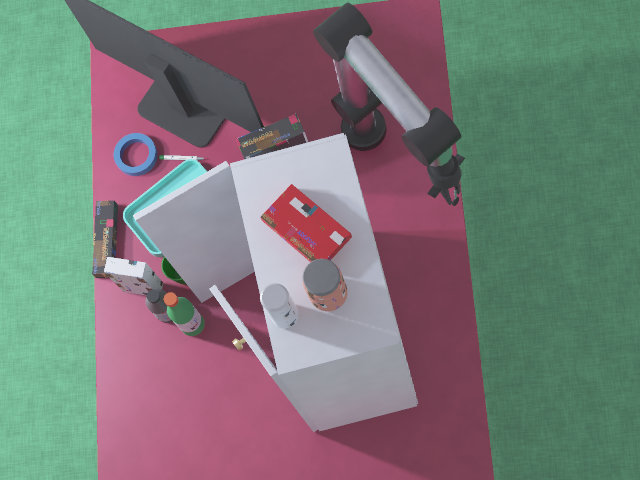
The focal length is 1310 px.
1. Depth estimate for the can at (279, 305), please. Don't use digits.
Two hundred thirty-six centimetres.
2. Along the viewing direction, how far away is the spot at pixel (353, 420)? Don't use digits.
Three hundred two centimetres.
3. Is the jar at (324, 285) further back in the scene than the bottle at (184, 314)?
No.
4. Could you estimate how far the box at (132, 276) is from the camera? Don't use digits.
Three hundred four centimetres.
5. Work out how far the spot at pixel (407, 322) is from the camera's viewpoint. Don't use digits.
Three hundred ten centimetres.
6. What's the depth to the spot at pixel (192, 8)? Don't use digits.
Four hundred forty-two centimetres.
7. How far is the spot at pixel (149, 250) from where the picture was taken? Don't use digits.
Three hundred twenty-one centimetres.
